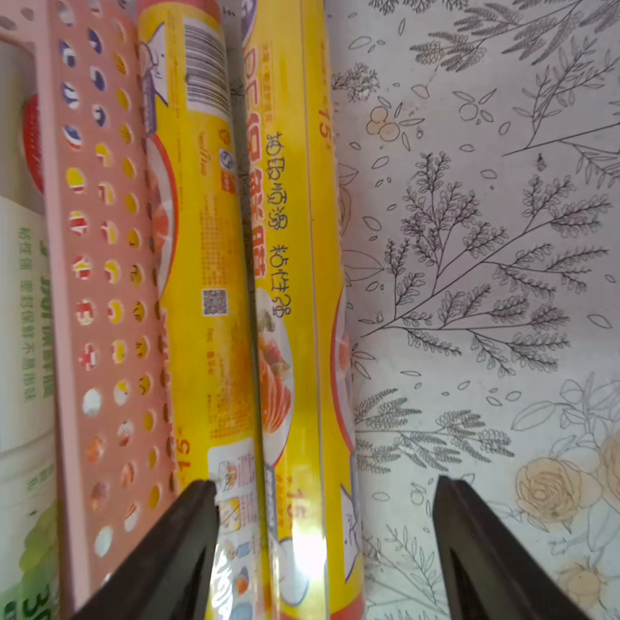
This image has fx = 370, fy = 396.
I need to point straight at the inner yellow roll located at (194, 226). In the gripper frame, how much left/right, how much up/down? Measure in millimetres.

To line the gripper up with the inner yellow roll located at (194, 226) in its own frame, it should move 57 mm to the left and 41 mm up.

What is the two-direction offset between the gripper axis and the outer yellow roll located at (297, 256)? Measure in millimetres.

Move 12 mm to the left and 33 mm up.

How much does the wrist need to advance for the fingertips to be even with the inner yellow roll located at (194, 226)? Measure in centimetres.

9.4 cm forward.

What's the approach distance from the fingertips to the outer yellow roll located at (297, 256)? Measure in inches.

Approx. 3.1 in.

